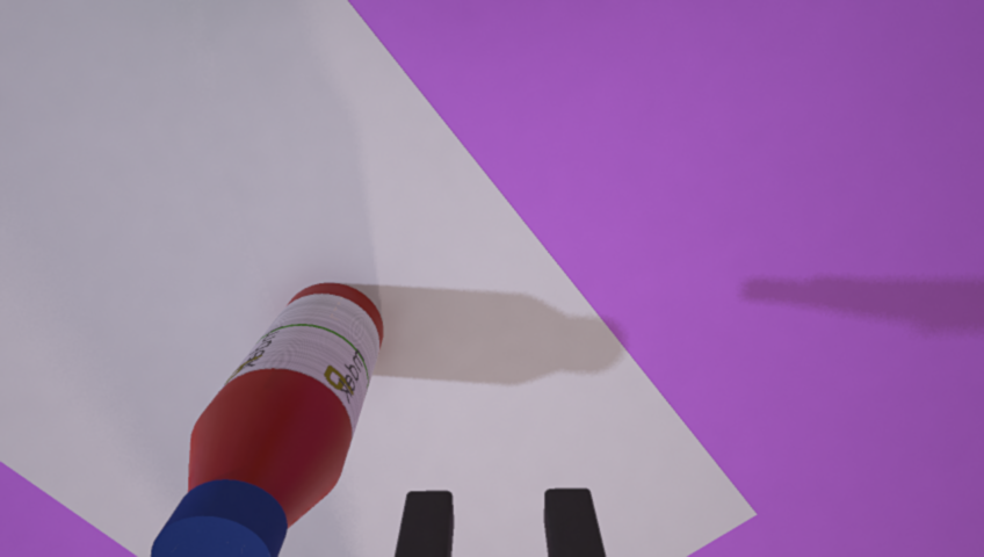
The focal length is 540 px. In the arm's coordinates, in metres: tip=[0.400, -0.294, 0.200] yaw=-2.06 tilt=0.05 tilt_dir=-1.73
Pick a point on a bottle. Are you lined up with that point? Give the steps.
Bottle: at (277, 428)
Going straight down, the gripper lands at: (478, 272)
Offset right in the image ≈ -0.064 m
Offset up in the image ≈ -0.009 m
Image right, in the arm's axes = (cos(yaw), sin(yaw)) = (cos(-2.06), sin(-2.06)) = (-0.470, -0.883)
Image up, in the arm's axes = (-sin(yaw), cos(yaw)) = (0.883, -0.470)
Move = offset right × image right + offset up × image up = -0.064 × (-0.470, -0.883) + (-0.009) × (0.883, -0.470) = (0.022, 0.061) m
New position = tip + move = (0.400, -0.294) + (0.022, 0.061) = (0.422, -0.233) m
Distance to move = √(0.022² + 0.061²) = 0.065 m
Lined up (within 0.02 m)? 0.065 ≥ 0.02, so no
